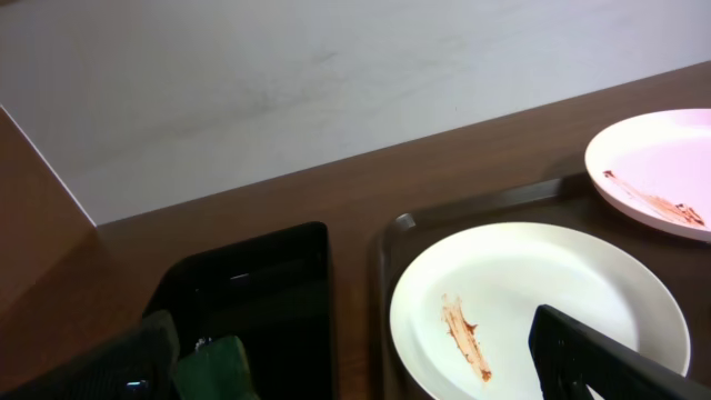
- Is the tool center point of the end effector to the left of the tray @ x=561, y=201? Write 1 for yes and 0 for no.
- 1
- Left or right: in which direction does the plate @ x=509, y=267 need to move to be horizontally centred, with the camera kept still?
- Left
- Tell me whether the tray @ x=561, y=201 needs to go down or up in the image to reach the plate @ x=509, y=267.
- Down
